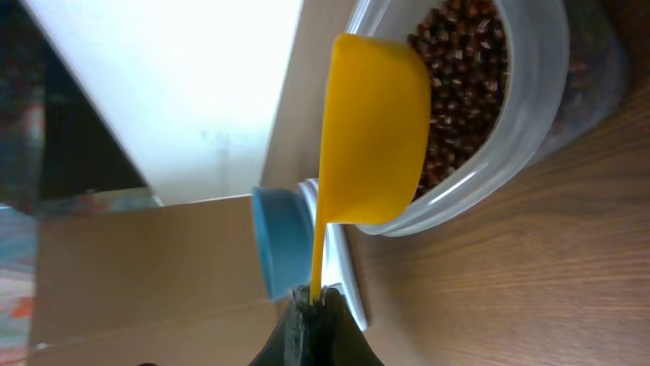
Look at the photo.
- In end-effector terms, how much left/right and up/down until the tool tip points at the yellow scoop @ (378, 101)? I need it in centimetres. Roughly is fine.
- right 2 cm, then up 5 cm
- Along the gripper's pointing direction, would the blue bowl @ (280, 211) lie beyond a 10 cm advance? (Y/N)
- Y
- Estimate depth: the yellow scoop @ (378, 101). I need it in centimetres. Roughly is fine.
- 10 cm
- Checking alignment with the blue bowl @ (280, 211): does the arm go left or right?
- left
